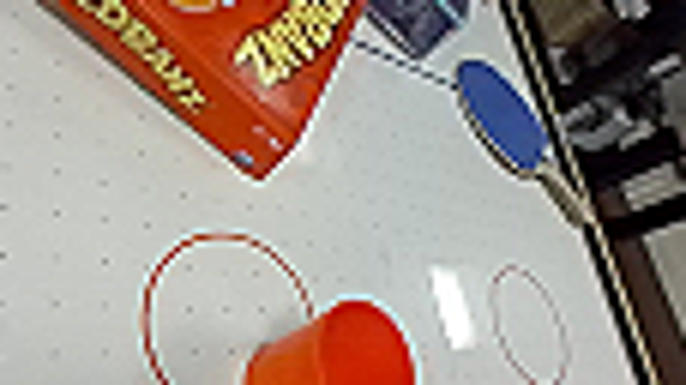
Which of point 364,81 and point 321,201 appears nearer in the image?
point 321,201

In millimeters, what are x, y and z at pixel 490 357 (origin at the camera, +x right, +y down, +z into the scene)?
(134, 152, 498)

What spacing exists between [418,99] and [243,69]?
0.287 metres

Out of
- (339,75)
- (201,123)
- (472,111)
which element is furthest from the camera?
(472,111)

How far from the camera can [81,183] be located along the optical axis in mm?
316

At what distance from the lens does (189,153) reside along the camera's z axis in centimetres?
37.7

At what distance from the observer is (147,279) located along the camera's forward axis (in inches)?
12.48

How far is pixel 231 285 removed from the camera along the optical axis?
35.3 centimetres

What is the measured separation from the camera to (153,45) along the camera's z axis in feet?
1.122

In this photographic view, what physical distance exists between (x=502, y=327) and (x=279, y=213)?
26.3 centimetres

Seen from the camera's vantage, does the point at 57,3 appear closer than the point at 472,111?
Yes

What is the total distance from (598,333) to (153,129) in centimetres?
55.8

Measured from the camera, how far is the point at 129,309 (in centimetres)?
30.2

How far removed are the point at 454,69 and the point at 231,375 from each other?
50.3 cm

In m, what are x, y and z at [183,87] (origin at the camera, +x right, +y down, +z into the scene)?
(-0.105, -0.069, 0.359)

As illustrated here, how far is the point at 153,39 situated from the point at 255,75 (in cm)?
6.9

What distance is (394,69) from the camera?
1.978ft

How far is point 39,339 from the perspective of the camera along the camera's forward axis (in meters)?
0.266

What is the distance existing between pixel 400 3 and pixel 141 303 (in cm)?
42.5

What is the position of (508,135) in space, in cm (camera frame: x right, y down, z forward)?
(20.5, -7.0, 69.4)

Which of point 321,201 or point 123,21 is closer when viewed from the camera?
point 123,21

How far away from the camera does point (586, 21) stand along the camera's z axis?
6.296ft

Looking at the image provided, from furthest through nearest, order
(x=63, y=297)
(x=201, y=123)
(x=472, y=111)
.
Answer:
(x=472, y=111)
(x=201, y=123)
(x=63, y=297)
